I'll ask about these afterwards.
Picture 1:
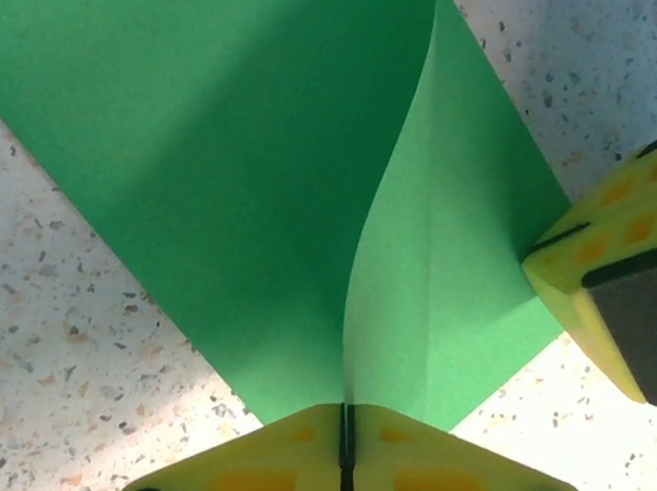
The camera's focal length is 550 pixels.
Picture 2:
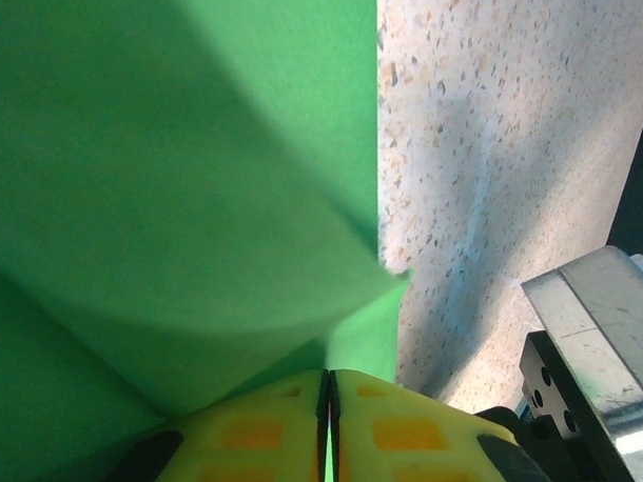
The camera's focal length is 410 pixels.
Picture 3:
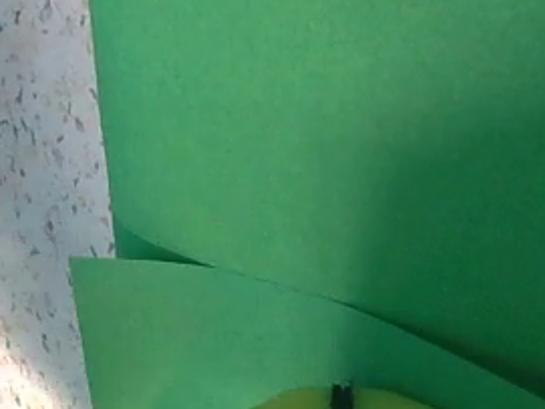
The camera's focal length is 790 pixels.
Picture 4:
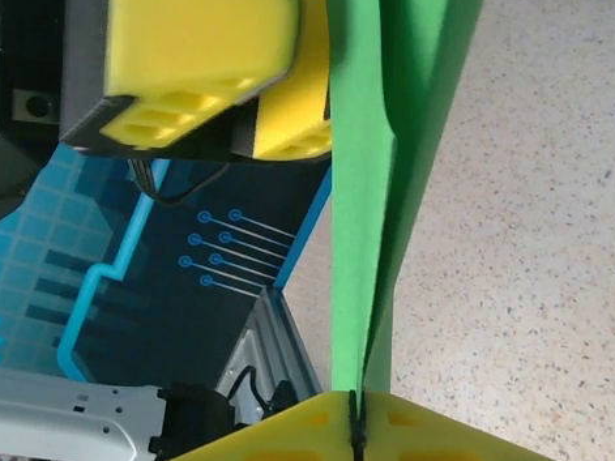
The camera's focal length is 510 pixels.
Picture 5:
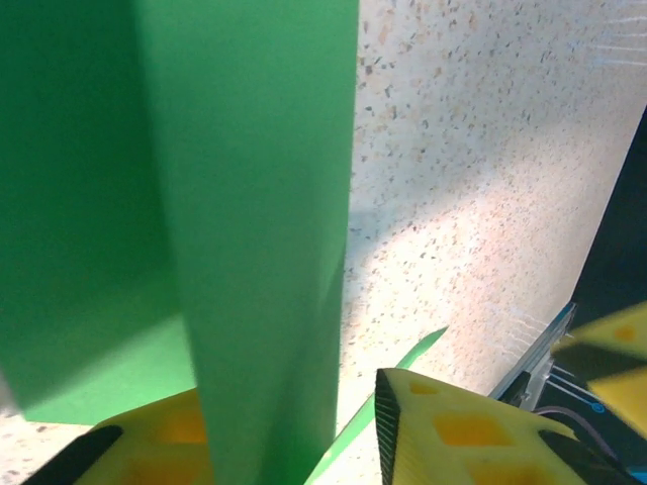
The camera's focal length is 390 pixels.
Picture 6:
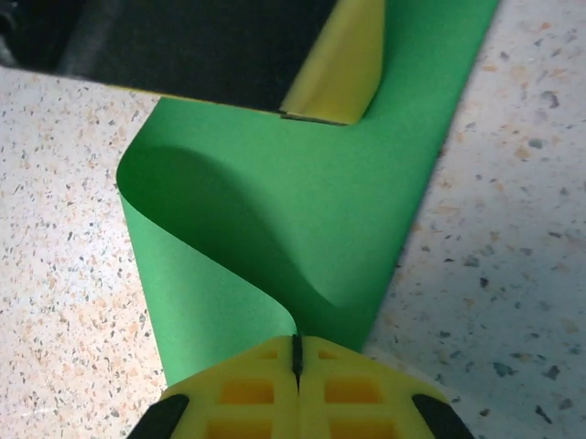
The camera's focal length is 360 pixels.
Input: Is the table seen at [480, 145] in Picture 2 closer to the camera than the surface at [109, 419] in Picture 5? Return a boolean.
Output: false
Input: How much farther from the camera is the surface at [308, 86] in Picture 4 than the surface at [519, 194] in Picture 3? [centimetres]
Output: 6.5 centimetres
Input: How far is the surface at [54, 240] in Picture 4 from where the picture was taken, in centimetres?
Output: about 70.9 centimetres
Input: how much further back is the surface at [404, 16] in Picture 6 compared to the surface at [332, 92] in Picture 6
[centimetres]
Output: about 2.1 centimetres
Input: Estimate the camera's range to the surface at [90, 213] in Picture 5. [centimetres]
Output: about 7.5 centimetres
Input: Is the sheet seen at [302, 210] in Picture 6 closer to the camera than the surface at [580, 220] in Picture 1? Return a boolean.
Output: true
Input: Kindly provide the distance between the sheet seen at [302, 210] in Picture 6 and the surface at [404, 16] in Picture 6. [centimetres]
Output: about 6.1 centimetres
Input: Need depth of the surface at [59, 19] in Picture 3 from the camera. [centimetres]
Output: about 12.7 centimetres
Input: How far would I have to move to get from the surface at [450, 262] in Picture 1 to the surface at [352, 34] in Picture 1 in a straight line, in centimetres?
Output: about 6.0 centimetres
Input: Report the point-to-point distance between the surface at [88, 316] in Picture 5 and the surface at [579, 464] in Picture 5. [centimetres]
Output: about 9.2 centimetres
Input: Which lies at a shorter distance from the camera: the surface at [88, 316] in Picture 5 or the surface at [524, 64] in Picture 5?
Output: the surface at [88, 316] in Picture 5
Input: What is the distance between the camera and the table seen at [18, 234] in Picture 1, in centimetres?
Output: about 11.5 centimetres
